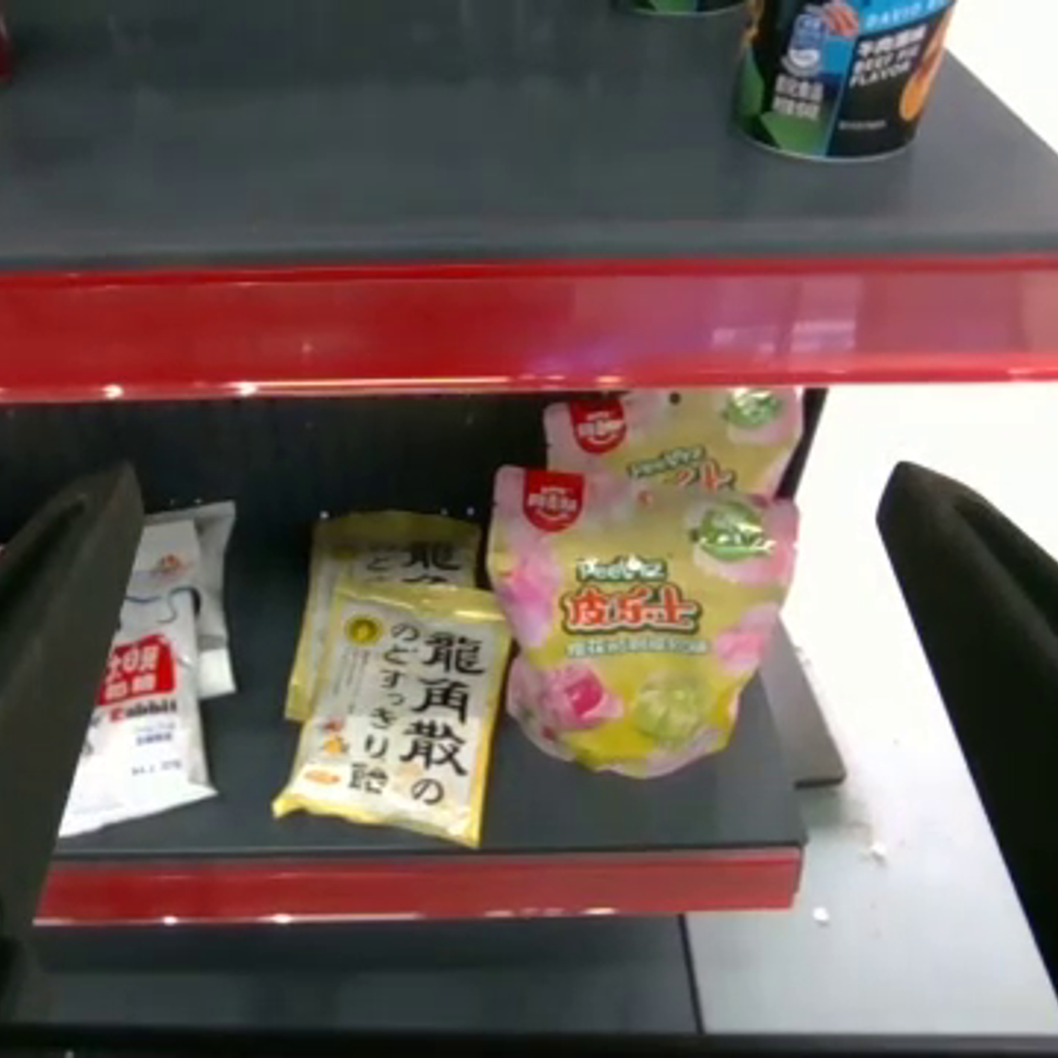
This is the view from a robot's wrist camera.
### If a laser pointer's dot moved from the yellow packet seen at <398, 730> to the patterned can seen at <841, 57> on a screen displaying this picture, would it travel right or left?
right

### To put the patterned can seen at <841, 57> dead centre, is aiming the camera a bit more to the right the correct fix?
yes

